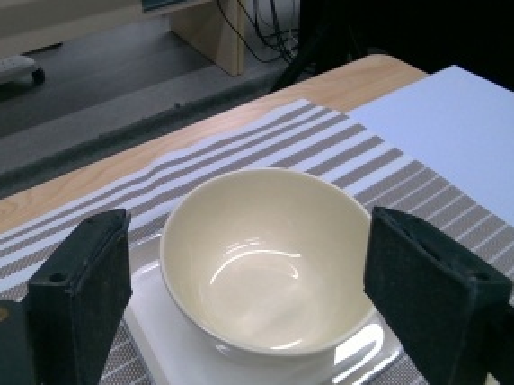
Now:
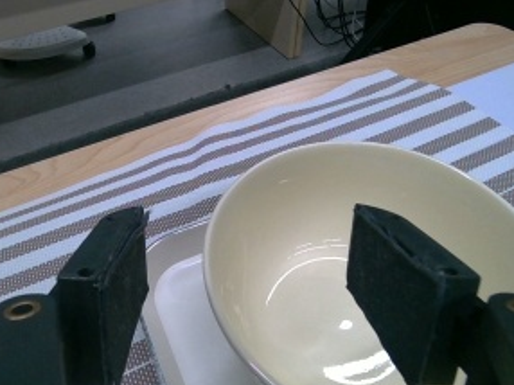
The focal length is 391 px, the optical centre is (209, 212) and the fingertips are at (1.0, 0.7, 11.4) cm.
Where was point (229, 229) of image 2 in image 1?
[177, 238]
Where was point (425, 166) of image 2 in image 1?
[313, 185]
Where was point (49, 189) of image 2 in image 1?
[27, 217]
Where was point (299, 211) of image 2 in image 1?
[228, 220]
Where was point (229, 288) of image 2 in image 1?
[181, 284]
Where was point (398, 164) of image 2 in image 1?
[296, 183]
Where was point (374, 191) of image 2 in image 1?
[281, 203]
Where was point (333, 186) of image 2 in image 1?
[253, 199]
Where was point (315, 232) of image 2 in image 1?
[240, 235]
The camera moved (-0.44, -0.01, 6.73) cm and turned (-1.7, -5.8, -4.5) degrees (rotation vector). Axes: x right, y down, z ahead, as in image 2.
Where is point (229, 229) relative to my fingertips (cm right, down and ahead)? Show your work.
Match in image 1: (177, 238)
Lens distortion: small
With the camera's turn undone = (177, 238) rotated by (1.7, 5.8, 4.5) degrees = (215, 225)
Disparity in x = 215 - 229 = -14 px
Pixels from centre = 215 - 209 = 6 px
Depth = (focal length * move right - pixels from centre * move ahead) / disparity = (391 * (-0.44) - 6 * 6.73) / (-14) = (-172.04 - 40.38) / (-14) = -212.42 / (-14) = 15.2 cm
Right of the camera = (x - centre x) * depth / focal length = (229 - 209) * 15.2 / 391 = 0.8 cm
Down from the camera = (y - centre y) * depth / focal length = (229 - 212) * 15.2 / 391 = 0.7 cm
Offset = (right, down, depth) - fingertips = (0.8, 0.7, 15.2) - (1.0, 0.7, 11.4) = (-0.2, 0.0, 3.8) cm
Is that point where the fingertips would close? no
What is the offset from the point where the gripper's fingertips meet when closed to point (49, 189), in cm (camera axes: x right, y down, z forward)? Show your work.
Match in image 1: (27, 217)
Lens distortion: small
With the camera's turn undone = (27, 217) rotated by (1.7, 5.8, 4.5) degrees = (74, 193)
Disparity in x = 74 - 49 = 25 px
Pixels from centre = 74 - 209 = -135 px
Depth = (focal length * move right - pixels from centre * move ahead) / disparity = (391 * (-0.44) - (-135) * 6.73) / 25 = (-172.04 - (-908.55)) / 25 = 736.51 / 25 = 29.5 cm
Right of the camera = (x - centre x) * depth / focal length = (49 - 209) * 29.5 / 391 = -12.1 cm
Down from the camera = (y - centre y) * depth / focal length = (189 - 212) * 29.5 / 391 = -1.7 cm
Offset = (right, down, depth) - fingertips = (-12.1, -1.7, 29.5) - (1.0, 0.7, 11.4) = (-13.1, -2.4, 18.1) cm
Is that point where the fingertips would close? no
